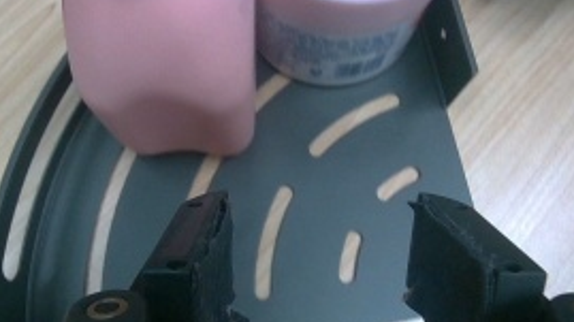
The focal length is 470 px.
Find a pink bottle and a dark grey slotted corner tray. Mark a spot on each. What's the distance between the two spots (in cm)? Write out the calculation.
Pink bottle: pixel (158, 56), depth ≈ 14.6 cm
Dark grey slotted corner tray: pixel (340, 173), depth ≈ 23.4 cm
Difference across the image ≈ 7.4 cm
Depth difference = 23.4 - 14.6 = 8.8 cm
Distance = √(difference across the image² + depth difference²) = √(7.4² + 8.8²) = 11.5 cm
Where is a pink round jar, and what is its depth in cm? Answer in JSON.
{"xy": [348, 13], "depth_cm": 18.1}
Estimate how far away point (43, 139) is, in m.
0.226
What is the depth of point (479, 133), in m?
0.242
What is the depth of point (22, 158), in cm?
19.6
